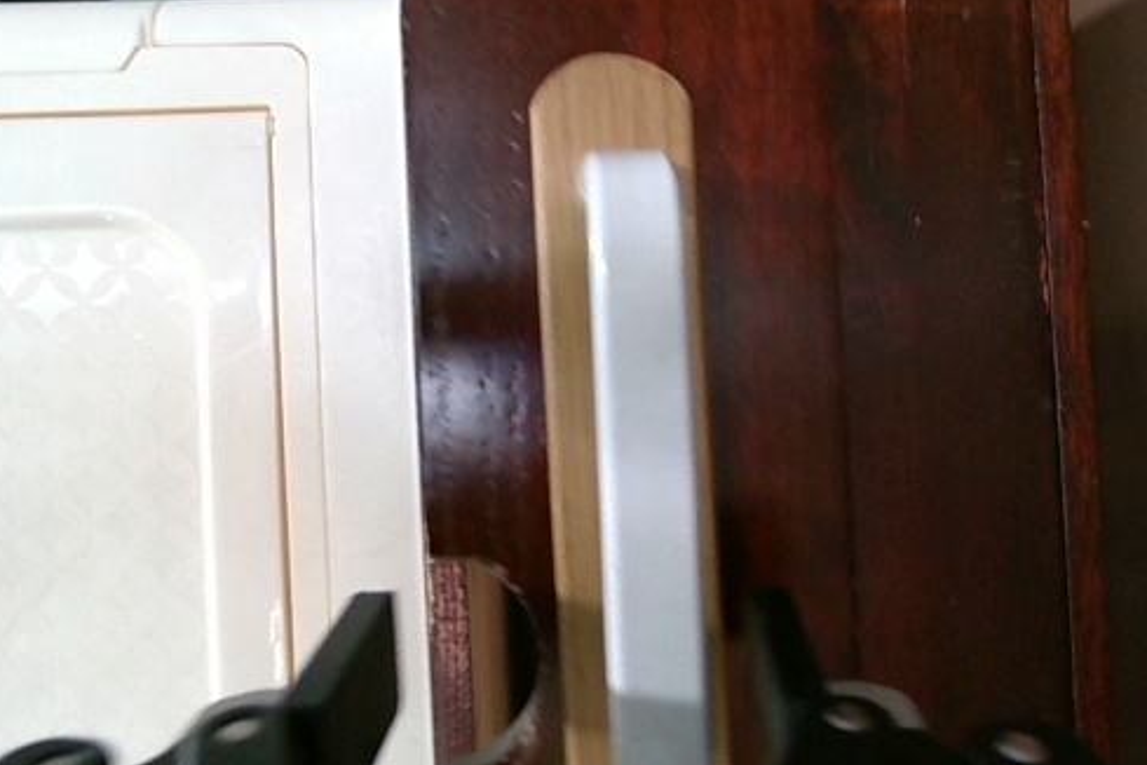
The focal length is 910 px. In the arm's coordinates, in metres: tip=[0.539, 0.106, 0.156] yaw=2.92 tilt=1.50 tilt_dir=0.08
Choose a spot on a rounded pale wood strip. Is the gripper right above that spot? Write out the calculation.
Rounded pale wood strip: pixel (575, 418)
Spot straight below the gripper: (560, 581)
Error right in the image ≈ -0.009 m
Error up in the image ≈ 0.029 m
Image right, in the arm's axes = (cos(yaw), sin(yaw)) = (cos(2.92), sin(2.92)) = (-0.976, 0.220)
Image up, in the arm's axes = (-sin(yaw), cos(yaw)) = (-0.220, -0.976)
Move = error right × image right + error up × image up = -0.009 × (-0.976, 0.220) + 0.029 × (-0.220, -0.976) = (0.002, -0.030) m
New position = tip + move = (0.539, 0.106) + (0.002, -0.030) = (0.541, 0.076) m
Length of the move = √(0.002² + (-0.030)²) = 0.030 m
Lined up (within 0.02 m)? 0.030 ≥ 0.02, so no
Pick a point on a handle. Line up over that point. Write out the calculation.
Handle: pixel (650, 489)
Spot straight below the gripper: (560, 581)
Error right in the image ≈ 0.020 m
Error up in the image ≈ 0.035 m
Image right, in the arm's axes = (cos(yaw), sin(yaw)) = (cos(2.92), sin(2.92)) = (-0.976, 0.220)
Image up, in the arm's axes = (-sin(yaw), cos(yaw)) = (-0.220, -0.976)
Move = error right × image right + error up × image up = 0.020 × (-0.976, 0.220) + 0.035 × (-0.220, -0.976) = (-0.027, -0.030) m
New position = tip + move = (0.539, 0.106) + (-0.027, -0.030) = (0.512, 0.076) m
Length of the move = √((-0.027)² + (-0.030)²) = 0.040 m
Already lined up (within 0.02 m)? 0.040 ≥ 0.02, so no
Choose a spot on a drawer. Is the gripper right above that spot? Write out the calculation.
Drawer: pixel (599, 66)
Spot straight below the gripper: (560, 581)
Error right in the image ≈ -0.039 m, after correcting for the viewing angle (in raw pixels, the point is right of the landing spot)
Error up in the image ≈ 0.083 m
Image right, in the arm's axes = (cos(yaw), sin(yaw)) = (cos(2.92), sin(2.92)) = (-0.976, 0.220)
Image up, in the arm's axes = (-sin(yaw), cos(yaw)) = (-0.220, -0.976)
Move = error right × image right + error up × image up = -0.039 × (-0.976, 0.220) + 0.083 × (-0.220, -0.976) = (0.020, -0.090) m
New position = tip + move = (0.539, 0.106) + (0.020, -0.090) = (0.559, 0.016) m
Length of the move = √(0.020² + (-0.090)²) = 0.092 m
Lined up (within 0.02 m)? 0.092 ≥ 0.02, so no
